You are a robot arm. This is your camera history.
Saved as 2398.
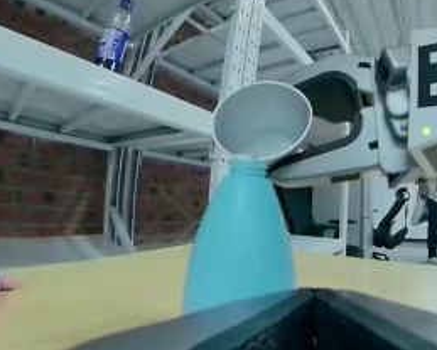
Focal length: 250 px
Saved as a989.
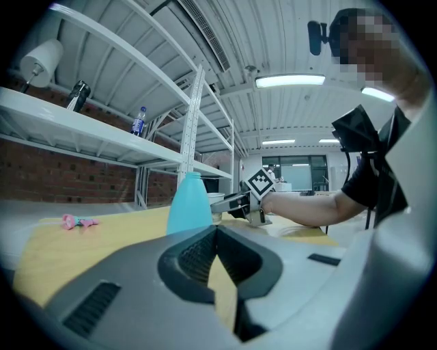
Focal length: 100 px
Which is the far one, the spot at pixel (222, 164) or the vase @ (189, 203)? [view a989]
The spot at pixel (222, 164).
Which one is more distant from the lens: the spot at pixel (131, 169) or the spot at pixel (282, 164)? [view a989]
The spot at pixel (282, 164) is deeper.
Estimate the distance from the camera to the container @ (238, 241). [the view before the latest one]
Estimated at 6.0 inches.
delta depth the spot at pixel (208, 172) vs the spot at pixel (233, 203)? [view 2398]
The spot at pixel (208, 172) is 50.8 inches farther back.
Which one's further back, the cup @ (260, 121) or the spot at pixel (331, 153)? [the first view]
the cup @ (260, 121)
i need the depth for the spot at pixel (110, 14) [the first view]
The depth is 34.1 inches.
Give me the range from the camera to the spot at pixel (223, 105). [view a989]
Approximately 90.9 inches.
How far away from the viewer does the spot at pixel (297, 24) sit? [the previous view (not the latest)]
The spot at pixel (297, 24) sits about 50.2 inches away.
